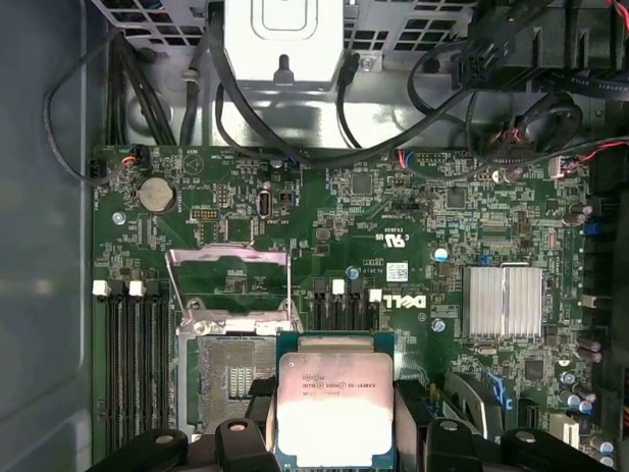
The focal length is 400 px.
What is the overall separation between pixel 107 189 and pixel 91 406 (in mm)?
134

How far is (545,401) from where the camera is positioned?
25.2 cm

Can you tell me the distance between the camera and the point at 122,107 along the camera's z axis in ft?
0.850

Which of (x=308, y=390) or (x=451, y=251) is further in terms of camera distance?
(x=451, y=251)

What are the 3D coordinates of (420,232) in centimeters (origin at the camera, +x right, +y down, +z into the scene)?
(6.6, -0.2, 24.9)

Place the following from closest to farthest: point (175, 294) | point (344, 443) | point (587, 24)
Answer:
point (344, 443) < point (587, 24) < point (175, 294)

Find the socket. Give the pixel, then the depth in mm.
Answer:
[226, 374], 245 mm

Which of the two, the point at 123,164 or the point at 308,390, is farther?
the point at 123,164

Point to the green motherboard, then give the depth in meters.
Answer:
(397, 215), 0.249 meters

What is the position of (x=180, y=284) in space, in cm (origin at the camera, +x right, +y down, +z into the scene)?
(-8.2, 3.0, 24.5)

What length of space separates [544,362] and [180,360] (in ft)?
0.746

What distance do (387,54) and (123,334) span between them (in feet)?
0.788

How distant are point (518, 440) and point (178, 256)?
202 mm

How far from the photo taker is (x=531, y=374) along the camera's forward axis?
250mm

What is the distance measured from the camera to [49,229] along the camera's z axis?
0.207m

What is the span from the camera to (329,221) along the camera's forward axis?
0.248 m

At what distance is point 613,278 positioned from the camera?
224 millimetres

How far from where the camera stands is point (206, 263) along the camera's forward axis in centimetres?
24.6

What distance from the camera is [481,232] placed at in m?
0.250
